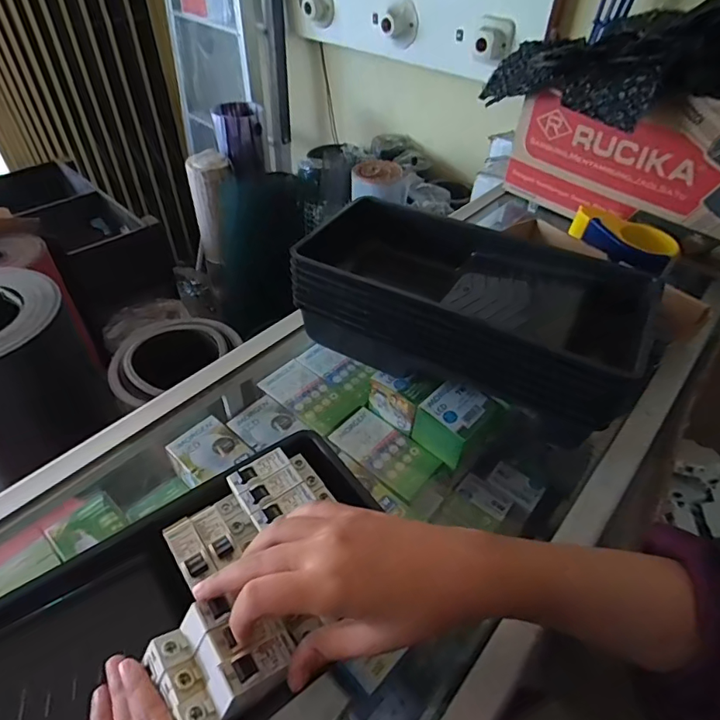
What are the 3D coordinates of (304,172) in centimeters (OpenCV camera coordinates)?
(-15.6, -52.8, 134.5)

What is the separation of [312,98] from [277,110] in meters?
0.136

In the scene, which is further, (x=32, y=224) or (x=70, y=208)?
(x=70, y=208)

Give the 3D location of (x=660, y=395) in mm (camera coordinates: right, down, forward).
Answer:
(311, 37, 494)

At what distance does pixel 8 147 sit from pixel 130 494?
1.828 metres

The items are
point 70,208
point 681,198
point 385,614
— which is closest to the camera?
point 385,614

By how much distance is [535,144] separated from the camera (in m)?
0.768

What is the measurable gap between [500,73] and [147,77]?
189.3 cm

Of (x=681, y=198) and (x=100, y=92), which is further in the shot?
(x=100, y=92)

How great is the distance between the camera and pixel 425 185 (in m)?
1.267

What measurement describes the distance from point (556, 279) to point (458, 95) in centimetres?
102.9

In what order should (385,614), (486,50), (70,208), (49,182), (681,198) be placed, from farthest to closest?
(49,182), (70,208), (486,50), (681,198), (385,614)

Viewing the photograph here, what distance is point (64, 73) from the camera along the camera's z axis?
1.833 m

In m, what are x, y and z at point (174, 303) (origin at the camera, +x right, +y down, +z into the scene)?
(-0.575, -0.174, 1.477)

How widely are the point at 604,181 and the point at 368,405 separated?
0.504m

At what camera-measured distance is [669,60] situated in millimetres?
561

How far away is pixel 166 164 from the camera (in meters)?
2.327

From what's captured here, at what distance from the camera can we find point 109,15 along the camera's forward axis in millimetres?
1848

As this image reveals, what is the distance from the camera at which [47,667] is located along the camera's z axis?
0.290m

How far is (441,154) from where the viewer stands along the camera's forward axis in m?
1.432

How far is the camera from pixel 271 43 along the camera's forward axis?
1501 millimetres

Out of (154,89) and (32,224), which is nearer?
(32,224)

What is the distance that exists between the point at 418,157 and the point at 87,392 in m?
1.095
